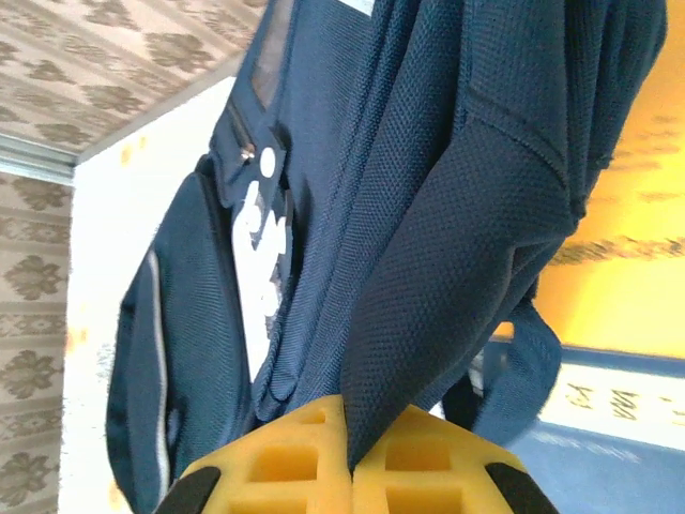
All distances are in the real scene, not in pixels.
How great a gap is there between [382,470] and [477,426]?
0.192 m

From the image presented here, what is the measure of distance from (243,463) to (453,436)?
0.114 feet

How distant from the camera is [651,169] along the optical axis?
0.199 m

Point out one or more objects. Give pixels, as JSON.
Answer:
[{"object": "bag", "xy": [353, 160]}]

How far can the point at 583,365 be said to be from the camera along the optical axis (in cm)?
21.1

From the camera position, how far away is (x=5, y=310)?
0.591m

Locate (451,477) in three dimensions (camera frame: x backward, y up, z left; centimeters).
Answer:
(-5.9, -3.2, -1.5)

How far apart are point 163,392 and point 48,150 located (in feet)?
1.709

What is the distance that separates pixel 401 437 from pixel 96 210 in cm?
61.1

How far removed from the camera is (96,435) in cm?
50.4

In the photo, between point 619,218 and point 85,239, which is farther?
point 85,239

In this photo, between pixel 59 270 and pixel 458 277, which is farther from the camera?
pixel 59 270

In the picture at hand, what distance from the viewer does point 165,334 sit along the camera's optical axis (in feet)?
1.082

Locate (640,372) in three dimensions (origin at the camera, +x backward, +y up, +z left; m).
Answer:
(-0.197, -0.055, -0.141)

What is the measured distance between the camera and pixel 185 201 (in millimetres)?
325

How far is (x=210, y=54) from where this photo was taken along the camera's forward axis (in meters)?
0.448

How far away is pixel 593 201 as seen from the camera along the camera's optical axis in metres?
0.212

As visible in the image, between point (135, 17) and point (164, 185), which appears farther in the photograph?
point (164, 185)
